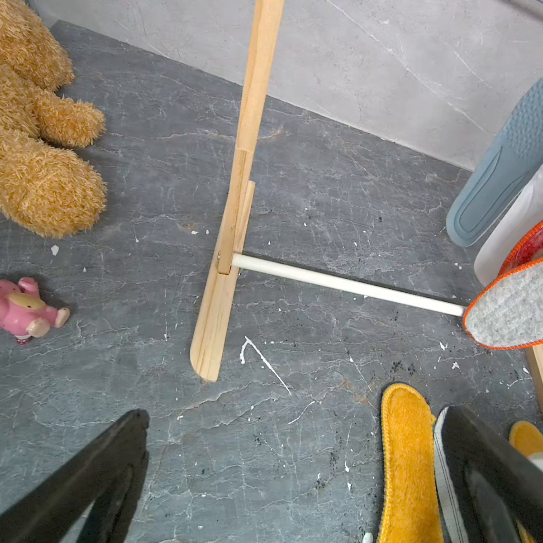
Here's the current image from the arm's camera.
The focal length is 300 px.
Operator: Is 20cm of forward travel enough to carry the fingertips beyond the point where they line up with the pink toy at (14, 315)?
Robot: yes
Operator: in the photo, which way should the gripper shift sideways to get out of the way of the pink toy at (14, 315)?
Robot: right
